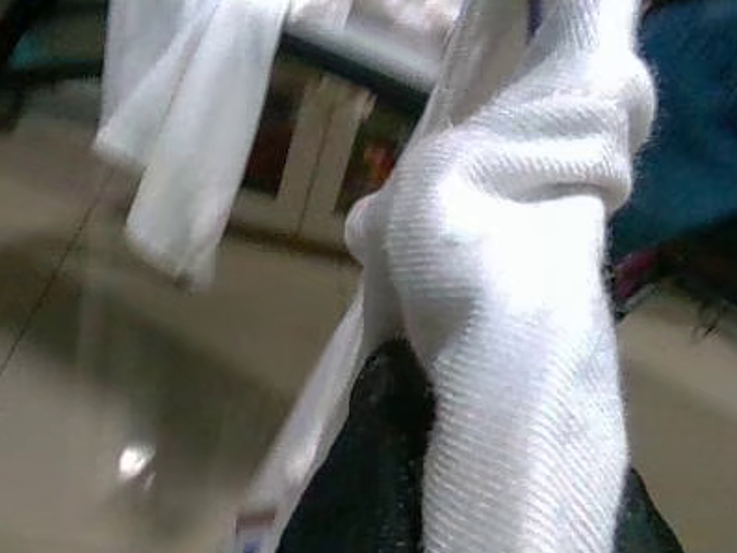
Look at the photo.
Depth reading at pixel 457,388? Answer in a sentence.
Measured from the camera, pixel 457,388 is 2.5 in away.
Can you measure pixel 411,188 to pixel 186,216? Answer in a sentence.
In the real scene, pixel 411,188 and pixel 186,216 are separated by 18.8 in, point to point.
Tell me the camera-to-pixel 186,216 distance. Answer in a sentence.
Pixel 186,216 appears at a camera distance of 20.9 in.
